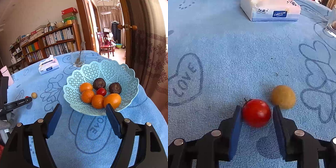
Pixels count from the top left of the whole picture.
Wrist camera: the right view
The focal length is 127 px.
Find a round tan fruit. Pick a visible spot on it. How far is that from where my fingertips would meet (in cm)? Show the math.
Where the fingertips would meet: pixel (257, 109), depth ≈ 13.1 cm
Round tan fruit: pixel (283, 97), depth ≈ 12.6 cm
Forward = object depth − fingertip depth = 12.6 − 13.1 = -0.5 cm
Right of the fingertips ≈ 2.6 cm
Down from the fingertips ≈ -1.4 cm
Total distance = √(forward² + right² + down²) = √((-0.5)² + 2.6² + (-1.4)²) = 3.0 cm
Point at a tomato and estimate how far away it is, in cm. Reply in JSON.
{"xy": [256, 113], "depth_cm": 10.9}
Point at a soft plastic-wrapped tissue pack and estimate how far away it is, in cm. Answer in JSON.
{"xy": [269, 6], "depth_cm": 23.2}
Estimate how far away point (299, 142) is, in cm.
6.8
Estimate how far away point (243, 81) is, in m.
0.152
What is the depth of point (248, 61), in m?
0.172
